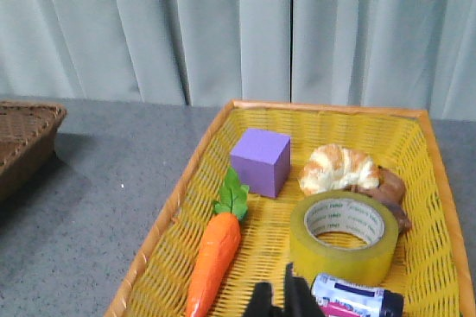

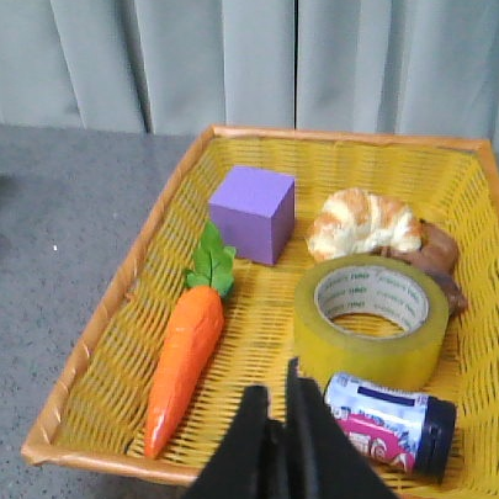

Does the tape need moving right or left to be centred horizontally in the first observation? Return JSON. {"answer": "left"}
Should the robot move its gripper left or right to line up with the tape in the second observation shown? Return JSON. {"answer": "right"}
